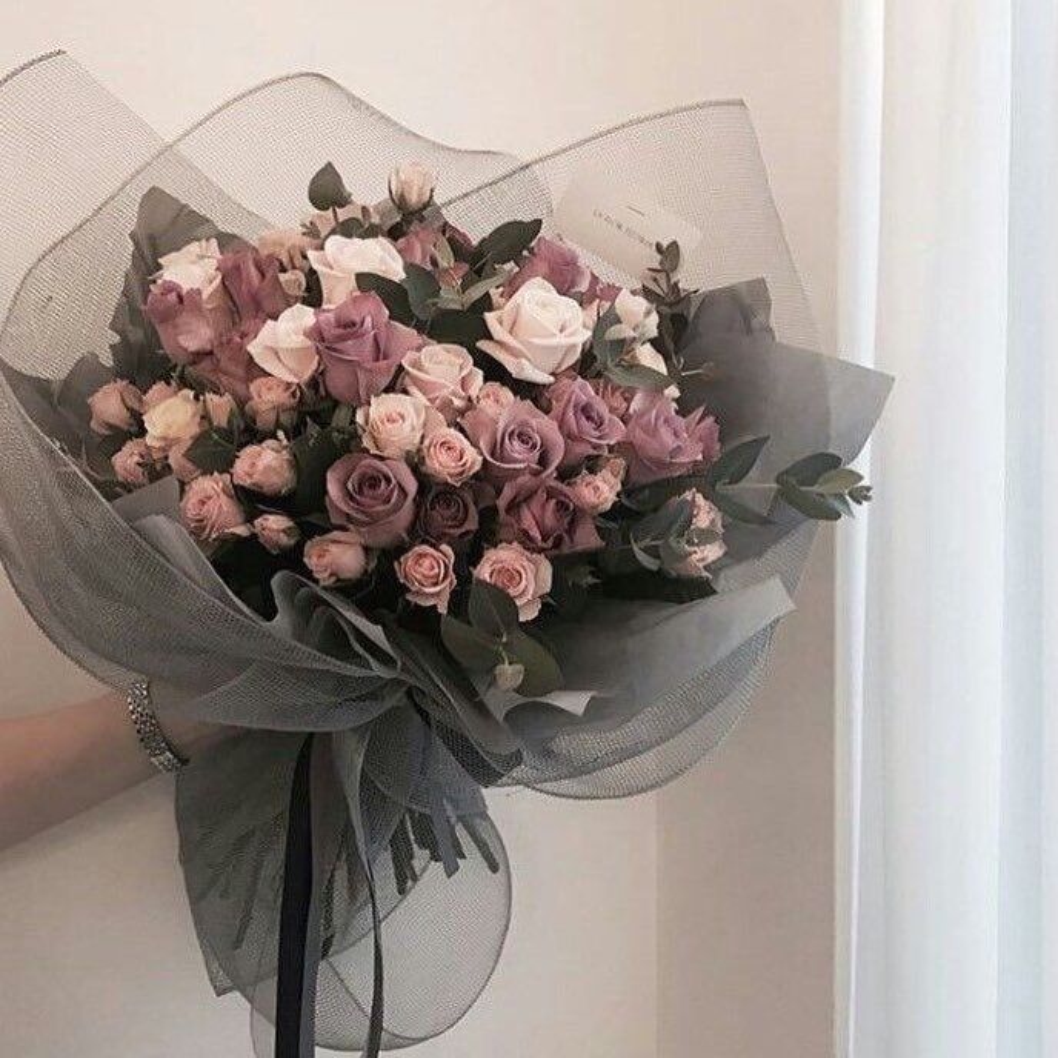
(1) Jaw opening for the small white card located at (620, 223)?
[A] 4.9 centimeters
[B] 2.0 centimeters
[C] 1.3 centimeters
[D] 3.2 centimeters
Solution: [A] 4.9 centimeters
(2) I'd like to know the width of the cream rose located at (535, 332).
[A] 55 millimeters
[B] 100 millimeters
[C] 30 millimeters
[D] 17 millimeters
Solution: [A] 55 millimeters
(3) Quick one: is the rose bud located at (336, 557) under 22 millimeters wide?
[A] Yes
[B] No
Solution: [B] No
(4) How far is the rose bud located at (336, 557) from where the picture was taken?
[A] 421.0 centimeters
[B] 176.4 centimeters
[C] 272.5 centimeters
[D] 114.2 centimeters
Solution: [D] 114.2 centimeters
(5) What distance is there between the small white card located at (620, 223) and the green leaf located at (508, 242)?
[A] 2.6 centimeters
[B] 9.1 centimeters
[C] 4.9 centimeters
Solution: [B] 9.1 centimeters
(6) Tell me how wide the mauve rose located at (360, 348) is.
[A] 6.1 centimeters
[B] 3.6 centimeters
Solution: [A] 6.1 centimeters
